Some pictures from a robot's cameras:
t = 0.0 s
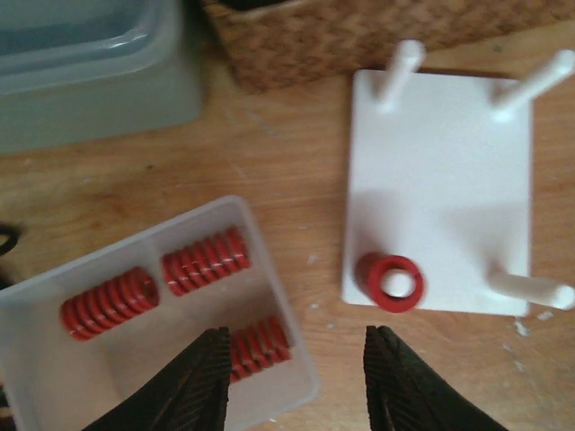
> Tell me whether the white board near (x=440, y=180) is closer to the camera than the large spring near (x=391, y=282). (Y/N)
N.
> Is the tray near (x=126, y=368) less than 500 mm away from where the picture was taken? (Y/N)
Y.
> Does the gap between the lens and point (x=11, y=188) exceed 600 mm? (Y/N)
N.
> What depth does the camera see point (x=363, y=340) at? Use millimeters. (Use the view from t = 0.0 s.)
240
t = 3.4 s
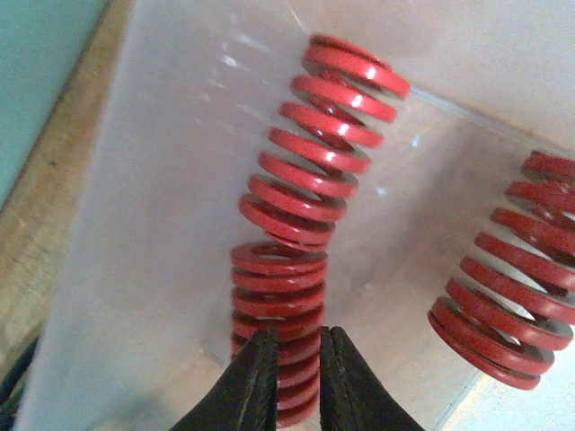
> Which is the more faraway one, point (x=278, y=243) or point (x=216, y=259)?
point (x=216, y=259)
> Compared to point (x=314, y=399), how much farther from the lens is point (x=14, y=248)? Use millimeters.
88
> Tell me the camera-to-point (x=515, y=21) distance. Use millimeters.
95
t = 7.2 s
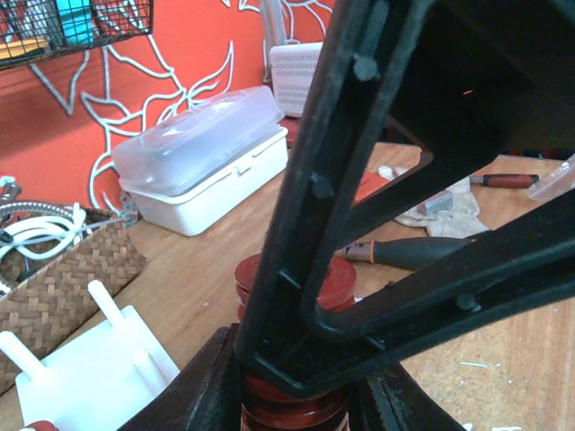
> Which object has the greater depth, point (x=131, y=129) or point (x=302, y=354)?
point (x=131, y=129)
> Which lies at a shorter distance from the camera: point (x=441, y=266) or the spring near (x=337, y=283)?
point (x=441, y=266)
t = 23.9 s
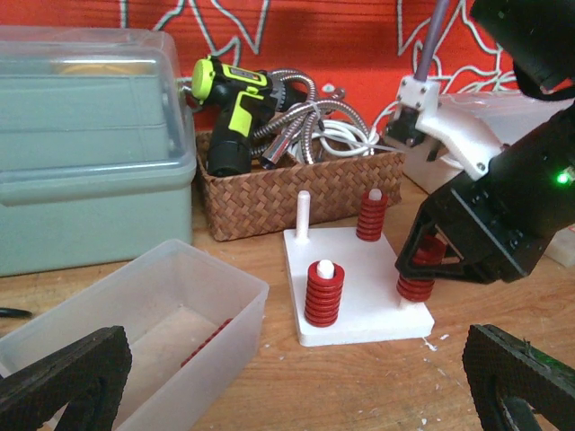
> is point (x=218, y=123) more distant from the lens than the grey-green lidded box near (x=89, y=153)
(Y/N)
Y.
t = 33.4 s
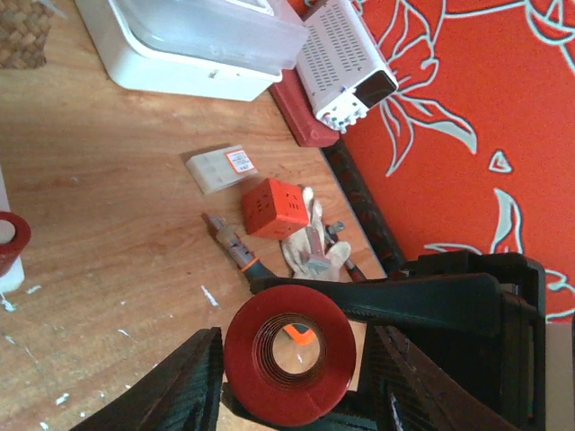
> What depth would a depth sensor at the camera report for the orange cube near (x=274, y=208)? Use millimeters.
431
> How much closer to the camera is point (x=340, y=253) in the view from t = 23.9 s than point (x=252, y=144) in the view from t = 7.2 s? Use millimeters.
183
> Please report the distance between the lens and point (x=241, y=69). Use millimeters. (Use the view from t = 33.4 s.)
483
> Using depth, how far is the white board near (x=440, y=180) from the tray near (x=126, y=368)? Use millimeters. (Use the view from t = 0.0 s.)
251
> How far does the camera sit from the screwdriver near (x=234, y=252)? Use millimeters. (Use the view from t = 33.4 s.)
412
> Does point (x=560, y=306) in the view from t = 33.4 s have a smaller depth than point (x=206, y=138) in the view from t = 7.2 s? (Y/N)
N.
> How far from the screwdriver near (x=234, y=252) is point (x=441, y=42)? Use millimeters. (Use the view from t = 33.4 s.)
536
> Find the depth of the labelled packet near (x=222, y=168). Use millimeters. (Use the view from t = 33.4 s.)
455
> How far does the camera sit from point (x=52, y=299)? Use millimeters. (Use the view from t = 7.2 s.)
363
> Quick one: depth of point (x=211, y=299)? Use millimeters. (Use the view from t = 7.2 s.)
407
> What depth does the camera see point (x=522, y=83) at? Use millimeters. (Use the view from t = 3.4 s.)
97
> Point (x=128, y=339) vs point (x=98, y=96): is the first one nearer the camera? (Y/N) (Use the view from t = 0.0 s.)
N.
